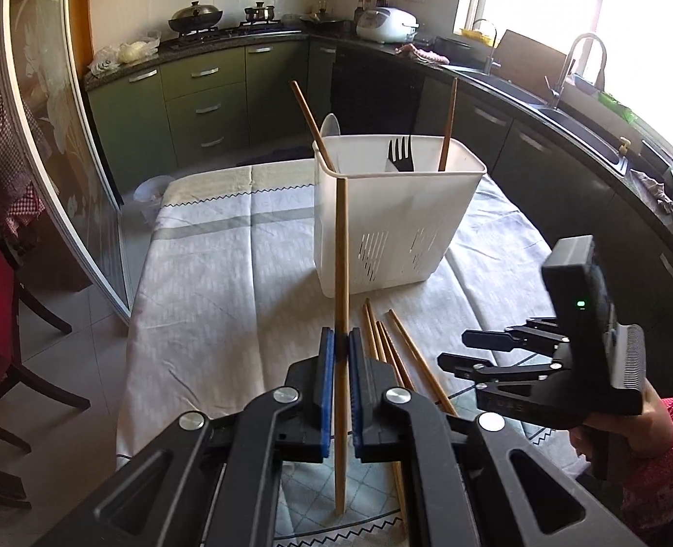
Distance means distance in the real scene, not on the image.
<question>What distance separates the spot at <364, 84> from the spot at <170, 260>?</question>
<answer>The segment joining the spot at <364, 84> and the spot at <170, 260> has a length of 131.6 centimeters.</answer>
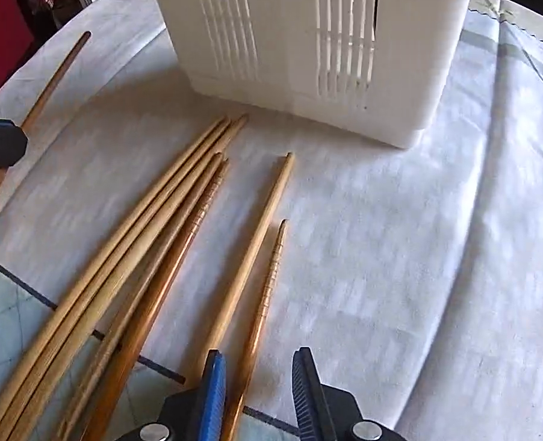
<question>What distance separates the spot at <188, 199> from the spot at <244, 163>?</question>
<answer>The segment joining the spot at <188, 199> and the spot at <244, 163> has a length of 3.3 centimeters.</answer>
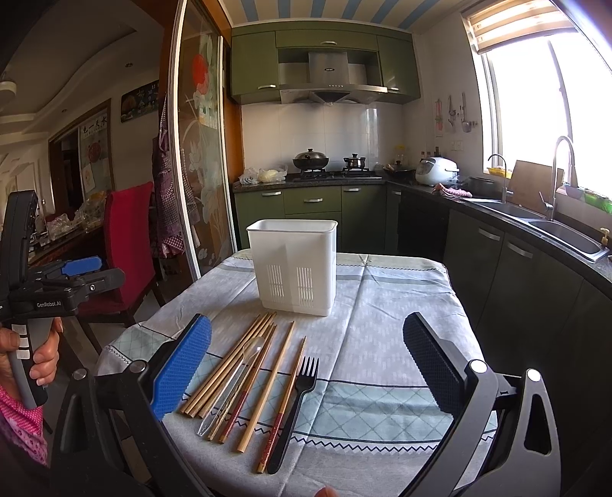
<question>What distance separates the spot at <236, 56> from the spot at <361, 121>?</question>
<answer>The segment joining the spot at <236, 56> and the spot at <361, 121> has a length of 142.7 centimeters.</answer>
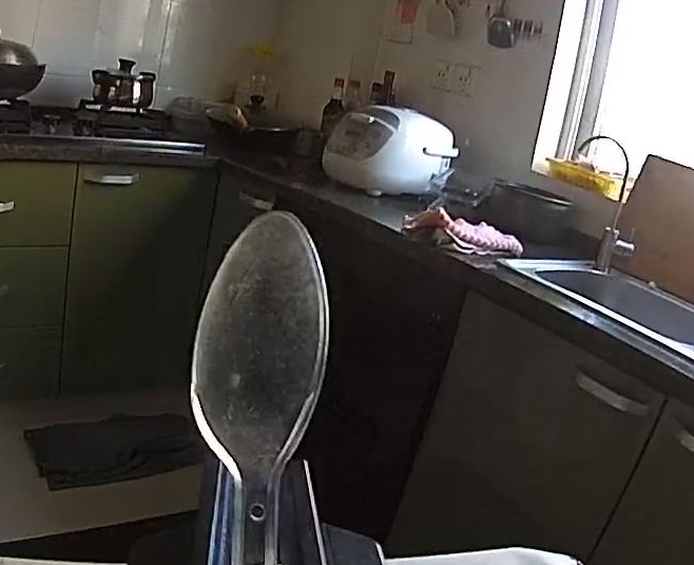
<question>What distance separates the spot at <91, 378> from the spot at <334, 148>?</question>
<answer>The segment joining the spot at <91, 378> and the spot at <334, 148> has a length of 94.0 centimeters.</answer>
